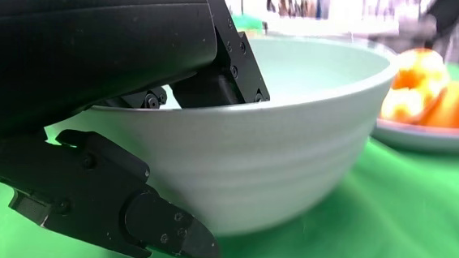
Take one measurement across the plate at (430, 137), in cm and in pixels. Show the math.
True size ≈ 2.3 cm
Edges: (423, 151), (426, 126)
Size in the image = √((426 − 423)² + (151 − 126)²) = 25 px
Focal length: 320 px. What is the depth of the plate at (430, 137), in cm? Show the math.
Depth = focal length × true size ÷ size in the image = 320 × 2.3 ÷ 25 = 29.4 cm
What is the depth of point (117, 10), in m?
0.075
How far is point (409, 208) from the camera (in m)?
0.207
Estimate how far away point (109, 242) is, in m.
0.099
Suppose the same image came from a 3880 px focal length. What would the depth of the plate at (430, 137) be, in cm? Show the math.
Depth = focal length × true size ÷ size in the image = 3880 × 2.3 ÷ 25 = 357.0 cm
